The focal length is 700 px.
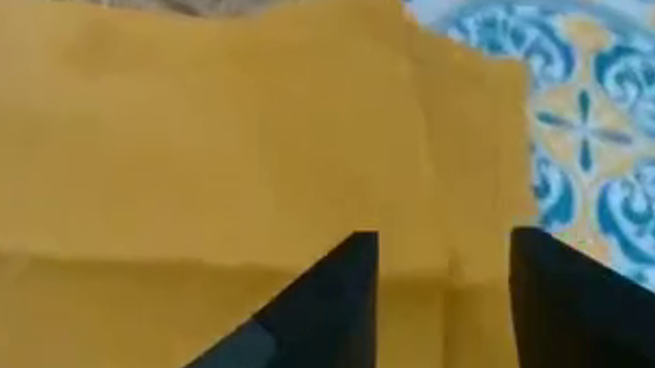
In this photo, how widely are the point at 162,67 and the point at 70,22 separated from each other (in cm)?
4.1

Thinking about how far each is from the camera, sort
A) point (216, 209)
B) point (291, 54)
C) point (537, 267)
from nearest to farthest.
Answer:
1. point (537, 267)
2. point (216, 209)
3. point (291, 54)

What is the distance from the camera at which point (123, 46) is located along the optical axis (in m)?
0.270

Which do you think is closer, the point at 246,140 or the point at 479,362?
the point at 479,362

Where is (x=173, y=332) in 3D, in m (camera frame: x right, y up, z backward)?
(-0.046, -0.044, -0.218)

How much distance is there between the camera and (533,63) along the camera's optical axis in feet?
0.932

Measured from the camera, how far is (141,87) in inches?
10.36

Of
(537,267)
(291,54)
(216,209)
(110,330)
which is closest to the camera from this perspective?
(537,267)

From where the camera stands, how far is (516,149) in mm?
259

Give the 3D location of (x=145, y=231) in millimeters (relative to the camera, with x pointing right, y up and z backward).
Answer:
(-59, -15, -234)

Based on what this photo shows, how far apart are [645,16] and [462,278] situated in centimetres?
16.8

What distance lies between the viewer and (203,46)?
0.901 feet

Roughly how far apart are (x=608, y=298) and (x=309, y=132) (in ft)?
0.615

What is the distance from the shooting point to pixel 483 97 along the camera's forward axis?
0.268 m

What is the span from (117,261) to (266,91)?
8.3cm

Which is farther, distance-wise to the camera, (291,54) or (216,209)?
(291,54)

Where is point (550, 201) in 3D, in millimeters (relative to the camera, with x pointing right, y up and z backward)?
(81, -6, -249)

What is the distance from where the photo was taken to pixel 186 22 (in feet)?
0.915

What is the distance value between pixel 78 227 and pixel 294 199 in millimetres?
70

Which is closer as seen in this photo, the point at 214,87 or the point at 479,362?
the point at 479,362

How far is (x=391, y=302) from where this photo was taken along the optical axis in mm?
225

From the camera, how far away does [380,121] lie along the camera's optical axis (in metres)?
0.256

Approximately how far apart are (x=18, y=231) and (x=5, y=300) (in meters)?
0.023
